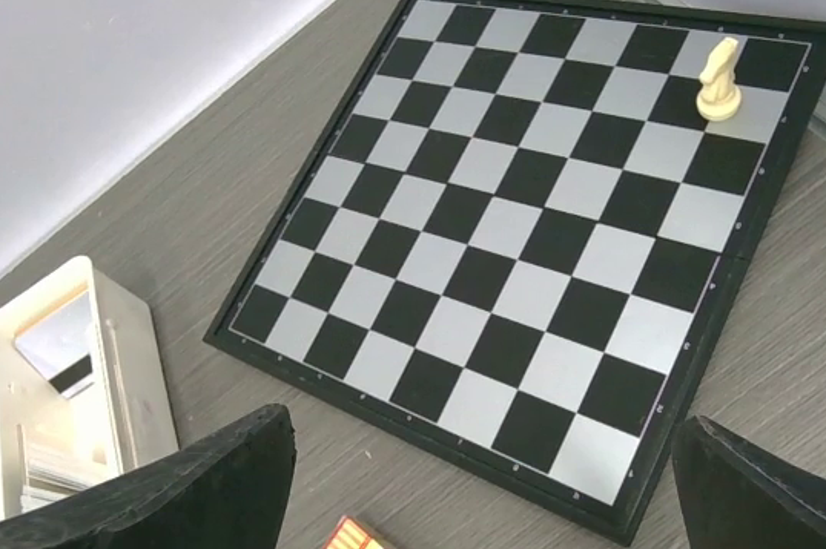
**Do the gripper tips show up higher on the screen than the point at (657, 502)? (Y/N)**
Y.

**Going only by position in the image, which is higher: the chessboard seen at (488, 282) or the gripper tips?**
The chessboard seen at (488, 282).

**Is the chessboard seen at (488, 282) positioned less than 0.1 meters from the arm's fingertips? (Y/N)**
N.

